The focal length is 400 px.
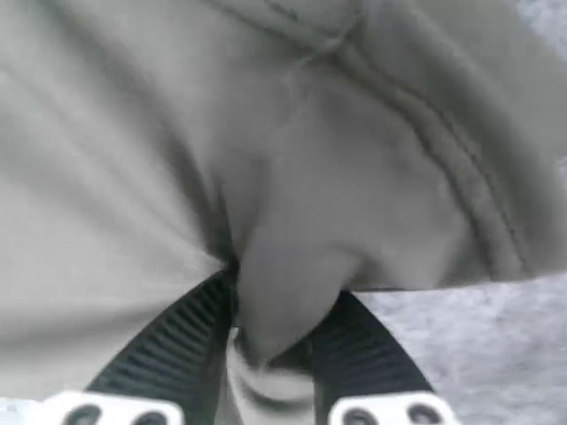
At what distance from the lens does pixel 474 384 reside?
0.485 feet

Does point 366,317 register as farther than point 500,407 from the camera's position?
No

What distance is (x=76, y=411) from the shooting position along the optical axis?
0.071m

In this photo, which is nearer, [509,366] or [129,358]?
[129,358]

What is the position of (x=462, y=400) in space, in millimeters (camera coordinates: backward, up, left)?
(-153, -73, -69)

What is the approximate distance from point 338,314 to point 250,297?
0.097 ft

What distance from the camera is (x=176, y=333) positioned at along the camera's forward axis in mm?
96

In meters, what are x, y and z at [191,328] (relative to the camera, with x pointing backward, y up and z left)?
(-0.099, -0.029, 0.022)

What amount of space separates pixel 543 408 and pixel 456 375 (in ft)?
0.140

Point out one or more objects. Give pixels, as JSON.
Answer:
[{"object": "olive shirt", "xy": [291, 204]}]

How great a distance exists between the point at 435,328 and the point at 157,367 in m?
0.091

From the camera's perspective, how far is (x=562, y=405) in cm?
15.2

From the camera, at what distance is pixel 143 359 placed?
8.7 centimetres

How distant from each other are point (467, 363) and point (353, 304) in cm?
6.2

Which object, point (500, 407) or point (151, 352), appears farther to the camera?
point (500, 407)

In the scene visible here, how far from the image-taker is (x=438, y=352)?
0.139m

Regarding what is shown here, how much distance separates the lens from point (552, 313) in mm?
126

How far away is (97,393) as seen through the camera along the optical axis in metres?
0.077
